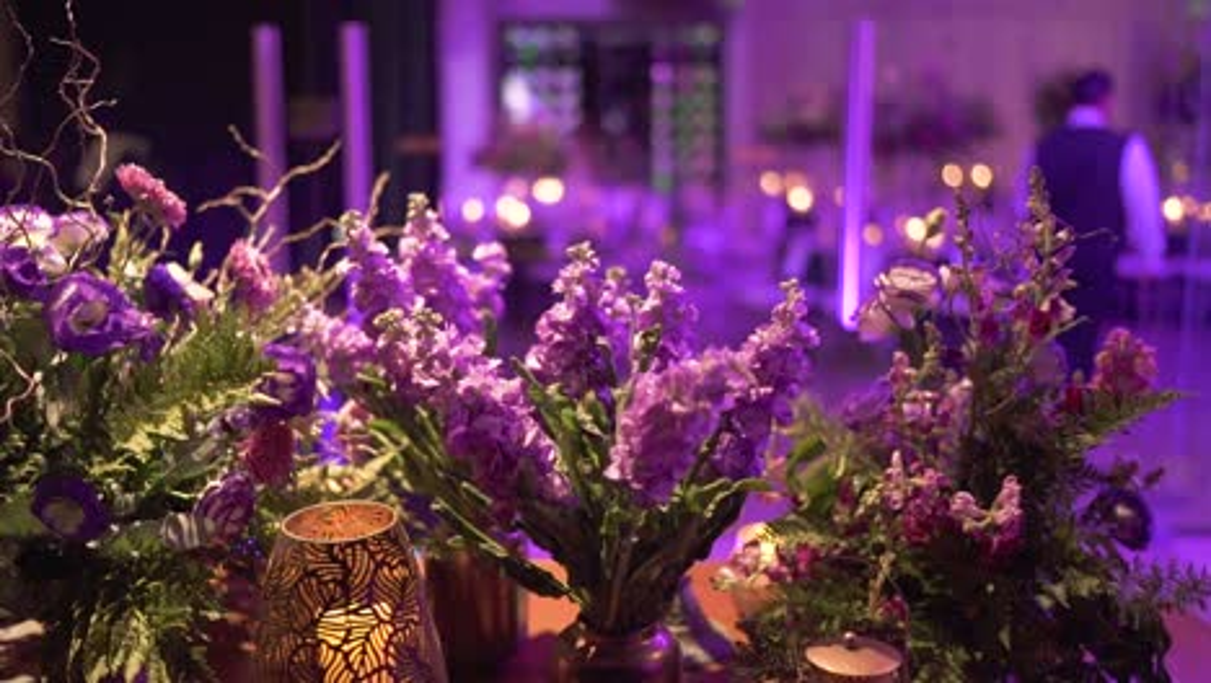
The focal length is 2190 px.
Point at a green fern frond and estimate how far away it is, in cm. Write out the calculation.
Location: (187, 384)
Edges: (115, 438), (252, 337)
Size in the image = √((252 - 115)² + (438 - 337)²) = 170 px
Actual size ≈ 15.3 cm
Depth = focal length · actual size / size in the image = 2190 · 15.3 / 170 = 197.1 cm
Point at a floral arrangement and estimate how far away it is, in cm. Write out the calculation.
Location: (560, 412)
Edges: (311, 314), (746, 490)
Size in the image = √((746 - 311)² + (490 - 314)²) = 469 px
Actual size ≈ 42.2 cm
Depth = focal length · actual size / size in the image = 2190 · 42.2 / 469 = 197.1 cm
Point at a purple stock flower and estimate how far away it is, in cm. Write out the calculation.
Location: (767, 386)
Edges: (730, 477), (800, 291)
Size in the image = √((800 - 730)² + (477 - 291)²) = 199 px
Actual size ≈ 17.4 cm
Depth = focal length · actual size / size in the image = 2190 · 17.4 / 199 = 191.5 cm
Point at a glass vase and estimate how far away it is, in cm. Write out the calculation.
Location: (474, 611)
Edges: (456, 552), (490, 671)
Size in the image = √((490 - 456)² + (671 - 552)²) = 124 px
Actual size ≈ 11.8 cm
Depth = focal length · actual size / size in the image = 2190 · 11.8 / 124 = 208.4 cm
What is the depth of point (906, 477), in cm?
200.5
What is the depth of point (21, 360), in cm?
198.4
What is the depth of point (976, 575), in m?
1.976
